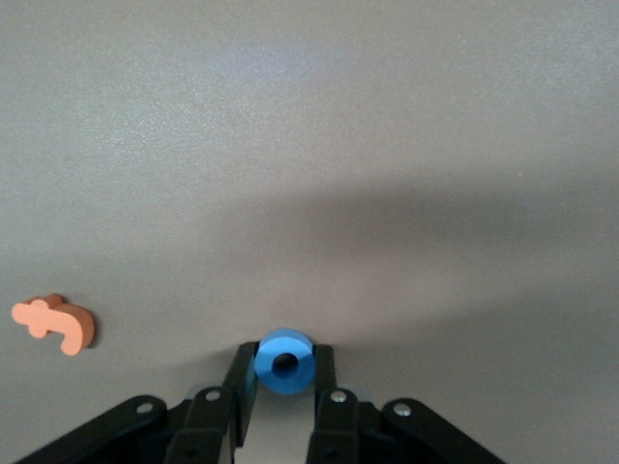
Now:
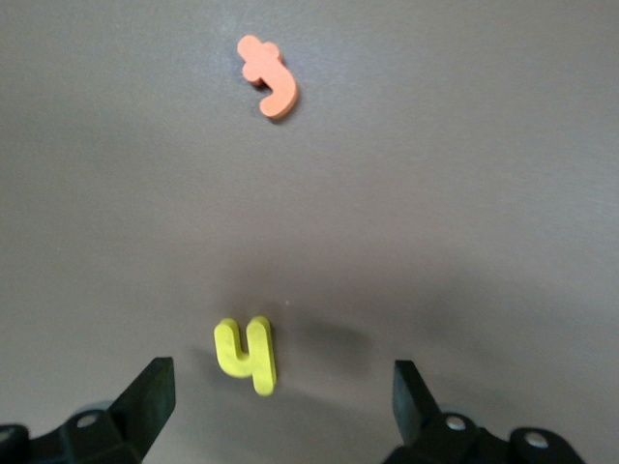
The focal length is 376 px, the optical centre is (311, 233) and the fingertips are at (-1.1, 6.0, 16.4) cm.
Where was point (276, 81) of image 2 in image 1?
[63, 326]
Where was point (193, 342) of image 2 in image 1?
out of view
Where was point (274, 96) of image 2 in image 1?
[68, 338]
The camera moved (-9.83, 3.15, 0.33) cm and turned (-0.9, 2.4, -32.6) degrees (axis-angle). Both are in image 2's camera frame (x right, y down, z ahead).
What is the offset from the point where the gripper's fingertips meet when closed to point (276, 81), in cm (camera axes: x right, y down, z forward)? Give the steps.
In image 1: (63, 326)
Lens distortion: small
With the camera's turn undone = (63, 326) rotated by (0.9, -2.4, 32.6) degrees = (31, 166)
Parallax in x = 31 - 276 = -245 px
Pixels from centre = 31 - 311 = -280 px
Depth = (focal length * move right - pixels from centre * move ahead) / parallax = (376 * (-9.83) - (-280) * 0.33) / (-245) = (-3696.08 - (-92.4)) / (-245) = -3603.68 / (-245) = 14.7 cm
Right of the camera = (x - centre x) * depth / focal length = (276 - 311) * 14.7 / 376 = -1.4 cm
Down from the camera = (y - centre y) * depth / focal length = (81 - 233) * 14.7 / 376 = -5.9 cm
Offset = (right, down, depth) - fingertips = (-1.4, -5.9, 14.7) - (-1.1, 6.0, 16.4) = (-0.3, -11.9, -1.7) cm
Would closing now pinch that exact spot? no
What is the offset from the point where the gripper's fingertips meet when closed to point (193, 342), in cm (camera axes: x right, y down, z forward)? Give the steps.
In image 1: out of view, so can't triangulate
Depth by eye ~ 16.9 cm
Right of the camera = (x - centre x) * depth / focal length = (193 - 311) * 16.9 / 376 = -5.3 cm
Down from the camera = (y - centre y) * depth / focal length = (342 - 233) * 16.9 / 376 = 4.9 cm
Offset = (right, down, depth) - fingertips = (-5.3, 4.9, 16.9) - (-1.1, 6.0, 16.4) = (-4.2, -1.1, 0.5) cm
Would closing now pinch that exact spot? maybe
